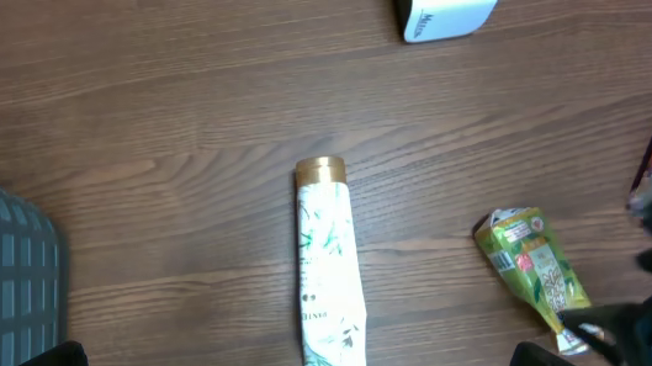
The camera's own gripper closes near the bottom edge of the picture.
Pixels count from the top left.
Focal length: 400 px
| approach-axis distance from fingertips to the white tube at (x=330, y=285) | 22 cm |
| the green packet at (x=514, y=235) lateral position vs fingertips | right: 21 cm |
| the green packet at (x=514, y=235) distance along gripper axis | 25 cm |
| the white tube at (x=330, y=285) left-right relation to gripper | right |
